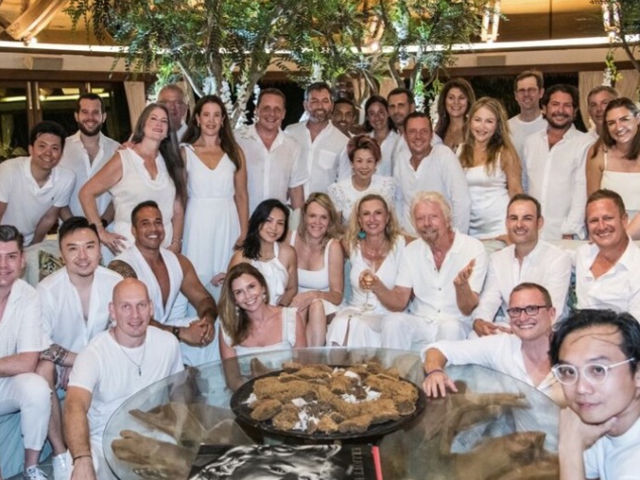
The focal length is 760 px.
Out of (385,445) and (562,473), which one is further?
(385,445)

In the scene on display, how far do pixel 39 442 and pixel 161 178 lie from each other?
71.5 inches

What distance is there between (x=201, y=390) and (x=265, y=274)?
1414 millimetres

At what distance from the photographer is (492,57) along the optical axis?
14.3 meters

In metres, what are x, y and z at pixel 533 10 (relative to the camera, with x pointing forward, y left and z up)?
(14.63, -3.94, 4.24)

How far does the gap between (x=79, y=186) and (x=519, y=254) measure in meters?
2.95

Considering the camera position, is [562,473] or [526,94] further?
[526,94]

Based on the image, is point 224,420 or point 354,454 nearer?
point 354,454

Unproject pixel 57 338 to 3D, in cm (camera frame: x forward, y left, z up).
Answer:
(382, 135, -51)

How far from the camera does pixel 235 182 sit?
4.92 meters

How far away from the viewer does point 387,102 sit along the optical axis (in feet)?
21.2

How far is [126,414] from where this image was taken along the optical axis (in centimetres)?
270

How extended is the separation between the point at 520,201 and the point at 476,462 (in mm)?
1966

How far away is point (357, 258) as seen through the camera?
4477mm

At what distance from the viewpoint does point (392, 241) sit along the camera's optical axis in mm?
4459

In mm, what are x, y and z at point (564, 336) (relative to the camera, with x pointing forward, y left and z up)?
(1959, -613, -245)

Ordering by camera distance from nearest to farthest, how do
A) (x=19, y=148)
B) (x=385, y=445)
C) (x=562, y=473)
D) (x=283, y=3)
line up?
(x=562, y=473)
(x=385, y=445)
(x=283, y=3)
(x=19, y=148)

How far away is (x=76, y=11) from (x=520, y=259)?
150 inches

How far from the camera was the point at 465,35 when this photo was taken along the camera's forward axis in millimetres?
7751

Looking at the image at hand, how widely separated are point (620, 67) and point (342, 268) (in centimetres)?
1162

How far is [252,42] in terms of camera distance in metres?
5.80

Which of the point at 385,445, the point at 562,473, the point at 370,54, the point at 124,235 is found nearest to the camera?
the point at 562,473

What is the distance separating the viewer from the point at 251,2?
575 centimetres
